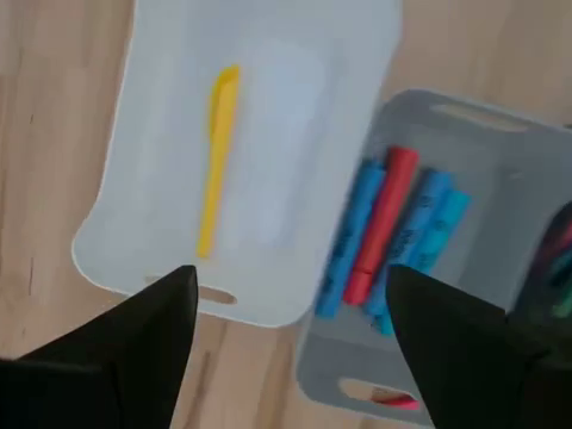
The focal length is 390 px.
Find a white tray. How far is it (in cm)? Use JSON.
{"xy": [232, 155], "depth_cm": 27.6}
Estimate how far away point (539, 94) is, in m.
0.275
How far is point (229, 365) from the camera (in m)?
0.315
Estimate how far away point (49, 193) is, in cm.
28.0
